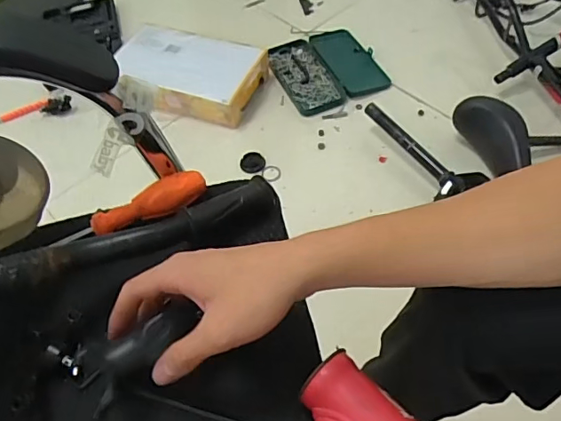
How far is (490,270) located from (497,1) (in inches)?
50.60

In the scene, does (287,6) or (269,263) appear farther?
(287,6)

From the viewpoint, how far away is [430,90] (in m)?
1.399

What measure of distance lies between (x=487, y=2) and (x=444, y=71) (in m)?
0.207

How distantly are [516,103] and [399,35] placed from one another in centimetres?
37.6

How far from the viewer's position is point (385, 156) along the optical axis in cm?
108.5

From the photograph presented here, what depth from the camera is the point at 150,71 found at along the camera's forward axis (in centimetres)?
117.9

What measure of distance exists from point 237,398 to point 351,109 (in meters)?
0.912

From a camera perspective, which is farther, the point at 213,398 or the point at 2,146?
the point at 2,146

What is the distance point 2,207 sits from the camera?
383 mm

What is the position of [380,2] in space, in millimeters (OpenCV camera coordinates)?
(292, -608, 1454)

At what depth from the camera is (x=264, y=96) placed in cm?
118.2

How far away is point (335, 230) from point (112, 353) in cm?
17.6

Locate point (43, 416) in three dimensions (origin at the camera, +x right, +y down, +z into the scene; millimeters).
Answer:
(-178, 154, 370)

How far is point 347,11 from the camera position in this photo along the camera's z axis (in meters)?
1.417

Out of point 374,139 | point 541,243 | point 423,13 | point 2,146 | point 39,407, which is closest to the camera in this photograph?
point 541,243

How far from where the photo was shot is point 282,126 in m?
1.147

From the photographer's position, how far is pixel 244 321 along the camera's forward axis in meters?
0.305

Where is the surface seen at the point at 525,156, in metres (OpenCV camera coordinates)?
(0.509, -0.112, 1.037)

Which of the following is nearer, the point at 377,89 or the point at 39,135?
the point at 39,135

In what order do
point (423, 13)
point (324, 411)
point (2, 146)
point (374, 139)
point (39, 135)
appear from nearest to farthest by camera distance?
point (324, 411) → point (2, 146) → point (39, 135) → point (374, 139) → point (423, 13)

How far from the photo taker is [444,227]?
30.7cm

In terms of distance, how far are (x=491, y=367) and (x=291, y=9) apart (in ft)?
4.173
